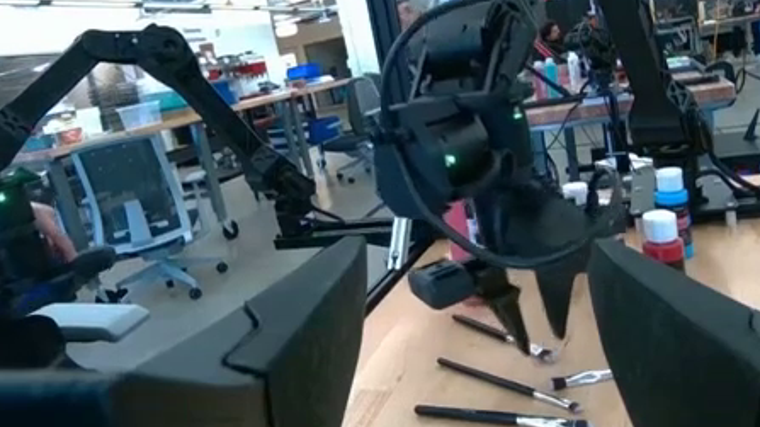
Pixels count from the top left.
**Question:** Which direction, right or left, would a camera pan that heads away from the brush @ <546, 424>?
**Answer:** left

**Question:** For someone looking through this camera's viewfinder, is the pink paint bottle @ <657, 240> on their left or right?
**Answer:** right

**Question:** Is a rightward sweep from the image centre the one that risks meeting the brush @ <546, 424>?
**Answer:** yes

